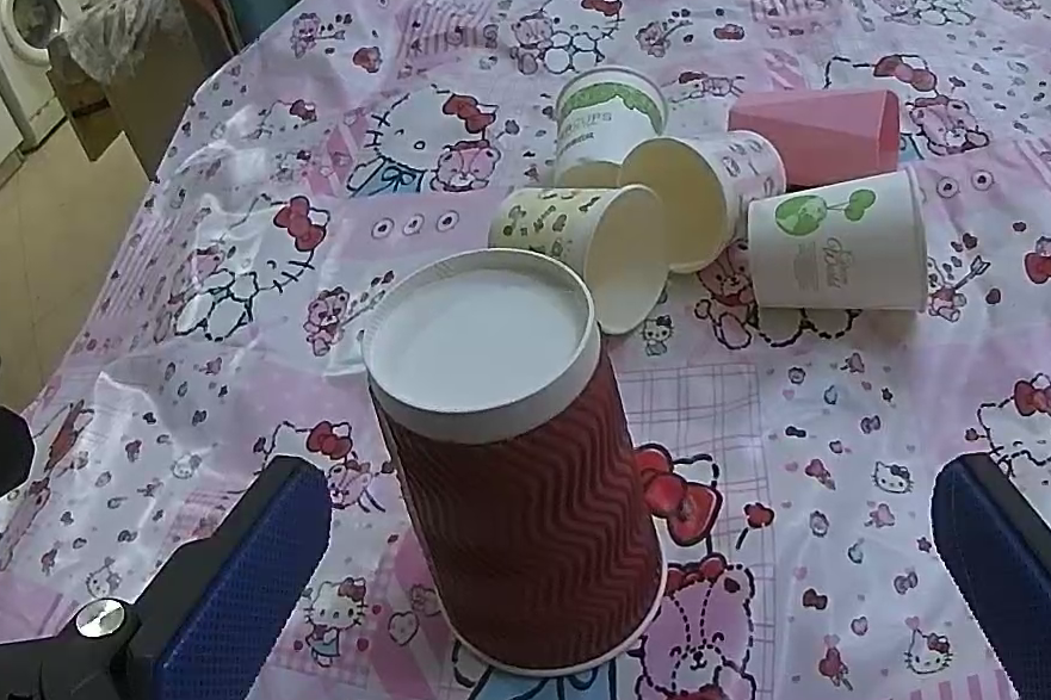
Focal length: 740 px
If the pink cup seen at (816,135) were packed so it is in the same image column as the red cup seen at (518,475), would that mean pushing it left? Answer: yes
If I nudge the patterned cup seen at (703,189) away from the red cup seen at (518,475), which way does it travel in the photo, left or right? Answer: right
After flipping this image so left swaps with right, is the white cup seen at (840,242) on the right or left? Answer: left
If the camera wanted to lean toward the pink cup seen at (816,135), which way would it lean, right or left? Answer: right
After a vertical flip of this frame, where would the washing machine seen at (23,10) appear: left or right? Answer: left
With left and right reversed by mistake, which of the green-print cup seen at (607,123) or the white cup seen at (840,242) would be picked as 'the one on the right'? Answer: the green-print cup
